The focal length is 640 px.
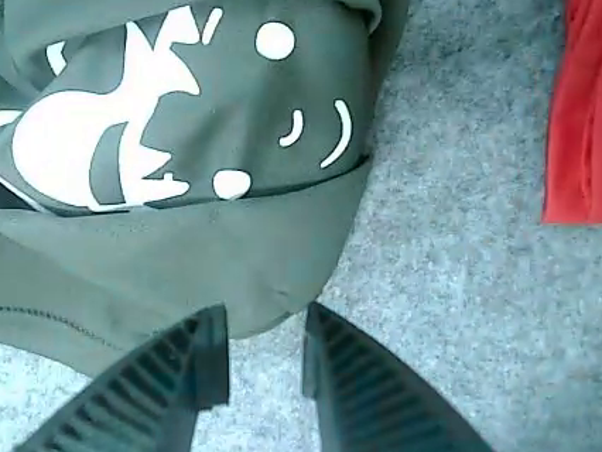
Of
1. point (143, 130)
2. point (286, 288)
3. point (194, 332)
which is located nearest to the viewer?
point (194, 332)

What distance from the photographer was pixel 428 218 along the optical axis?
0.218 metres

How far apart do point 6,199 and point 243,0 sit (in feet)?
0.296

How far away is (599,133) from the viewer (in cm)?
19.3

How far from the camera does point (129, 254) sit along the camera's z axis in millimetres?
185

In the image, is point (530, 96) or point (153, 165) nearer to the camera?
point (153, 165)

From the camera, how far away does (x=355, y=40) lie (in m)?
0.169

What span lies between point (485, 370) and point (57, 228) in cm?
15.1

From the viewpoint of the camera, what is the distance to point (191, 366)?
115 millimetres

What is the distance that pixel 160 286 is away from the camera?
7.55 inches

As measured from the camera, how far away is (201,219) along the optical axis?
7.20 inches

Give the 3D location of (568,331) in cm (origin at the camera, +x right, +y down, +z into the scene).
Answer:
(9.1, 3.6, 22.4)

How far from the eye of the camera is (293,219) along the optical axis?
0.188m

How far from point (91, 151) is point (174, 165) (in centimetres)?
2.3

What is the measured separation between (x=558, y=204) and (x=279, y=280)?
9.2cm

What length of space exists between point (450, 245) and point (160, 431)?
14.6cm

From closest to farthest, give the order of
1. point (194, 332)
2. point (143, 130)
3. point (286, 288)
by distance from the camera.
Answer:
1. point (194, 332)
2. point (143, 130)
3. point (286, 288)

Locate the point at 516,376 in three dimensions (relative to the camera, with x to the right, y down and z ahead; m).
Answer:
(0.074, 0.052, 0.228)

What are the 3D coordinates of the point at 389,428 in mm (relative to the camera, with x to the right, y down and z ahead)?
(13, 30, 97)

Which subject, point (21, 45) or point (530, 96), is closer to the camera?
point (21, 45)

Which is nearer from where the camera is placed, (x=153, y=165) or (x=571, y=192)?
(x=153, y=165)

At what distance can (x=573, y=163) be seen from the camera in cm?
20.2

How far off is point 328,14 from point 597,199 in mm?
102
